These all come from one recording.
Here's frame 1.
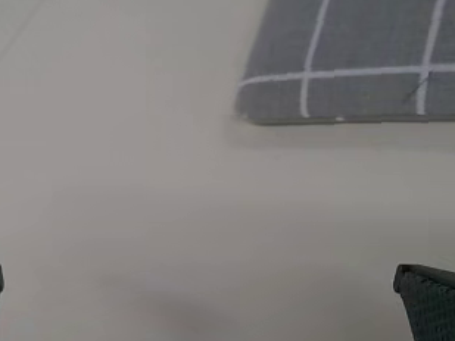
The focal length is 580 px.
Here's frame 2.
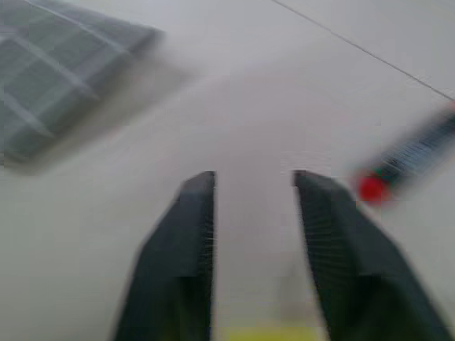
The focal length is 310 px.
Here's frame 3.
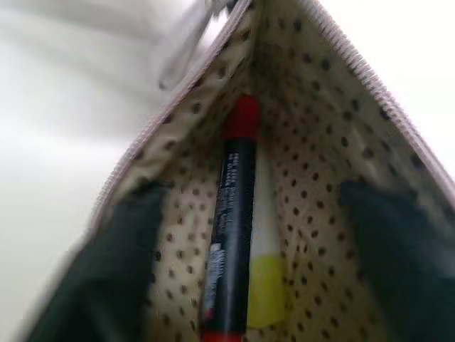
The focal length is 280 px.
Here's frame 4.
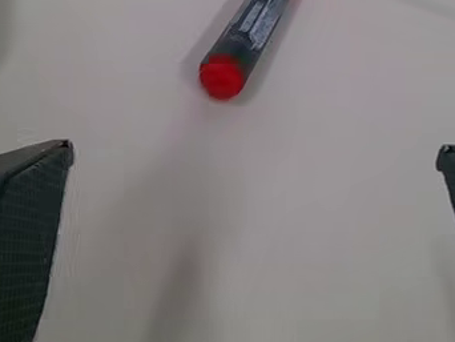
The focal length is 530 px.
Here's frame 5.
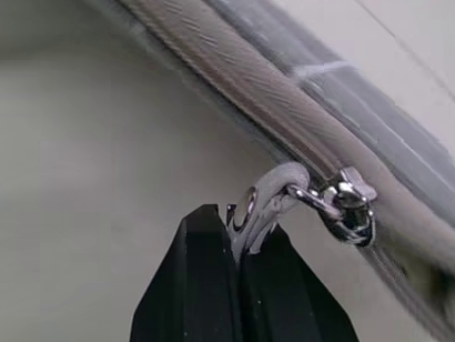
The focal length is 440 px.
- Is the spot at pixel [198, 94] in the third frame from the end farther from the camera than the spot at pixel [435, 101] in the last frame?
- no
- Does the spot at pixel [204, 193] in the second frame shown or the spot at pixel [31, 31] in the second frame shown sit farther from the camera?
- the spot at pixel [31, 31] in the second frame shown
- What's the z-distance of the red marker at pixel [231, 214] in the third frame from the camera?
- 12.2 centimeters
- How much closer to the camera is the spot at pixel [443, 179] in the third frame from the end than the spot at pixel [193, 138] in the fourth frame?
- 11.5 centimeters
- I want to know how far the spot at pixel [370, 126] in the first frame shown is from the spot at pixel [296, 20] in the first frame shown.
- 5.0 centimeters
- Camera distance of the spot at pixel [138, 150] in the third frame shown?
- 8.3 centimeters
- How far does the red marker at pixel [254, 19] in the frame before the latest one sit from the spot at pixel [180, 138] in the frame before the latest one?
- 7.0 centimeters
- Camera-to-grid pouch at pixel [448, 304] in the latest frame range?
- 8.7 centimeters
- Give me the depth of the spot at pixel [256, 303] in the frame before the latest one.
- 14.7 centimeters
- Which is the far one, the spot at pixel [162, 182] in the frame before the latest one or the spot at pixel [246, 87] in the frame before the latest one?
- the spot at pixel [246, 87] in the frame before the latest one
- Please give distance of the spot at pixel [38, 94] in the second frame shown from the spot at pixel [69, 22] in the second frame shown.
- 8.0 centimeters
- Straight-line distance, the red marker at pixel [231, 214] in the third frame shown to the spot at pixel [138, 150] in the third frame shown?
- 5.5 centimeters
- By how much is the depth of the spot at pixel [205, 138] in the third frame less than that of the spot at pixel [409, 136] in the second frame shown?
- 5.7 centimeters
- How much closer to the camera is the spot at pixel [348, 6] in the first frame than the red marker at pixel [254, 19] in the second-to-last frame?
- 3.4 centimeters
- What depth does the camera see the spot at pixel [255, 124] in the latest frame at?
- 8.8 centimeters
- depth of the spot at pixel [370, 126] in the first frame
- 16.4 centimeters
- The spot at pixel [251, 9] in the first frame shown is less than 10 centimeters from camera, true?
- no
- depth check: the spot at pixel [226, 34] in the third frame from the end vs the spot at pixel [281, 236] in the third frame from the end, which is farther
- the spot at pixel [281, 236] in the third frame from the end
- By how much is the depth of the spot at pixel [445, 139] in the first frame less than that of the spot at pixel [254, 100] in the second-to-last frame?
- 5.6 centimeters
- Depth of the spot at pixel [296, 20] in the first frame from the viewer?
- 19.4 centimeters
